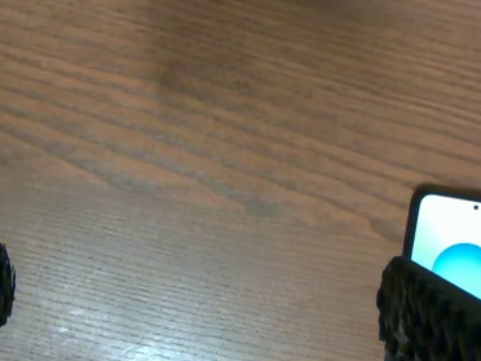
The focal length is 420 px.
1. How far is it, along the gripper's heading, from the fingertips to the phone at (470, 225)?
141 mm.
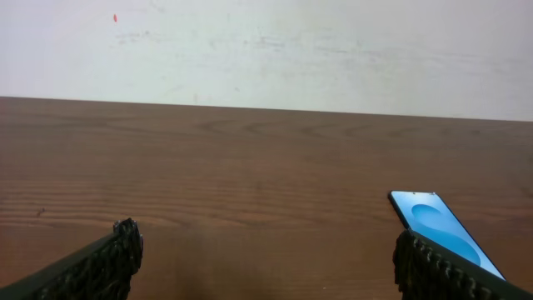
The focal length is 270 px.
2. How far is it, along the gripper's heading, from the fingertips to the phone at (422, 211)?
219 mm.
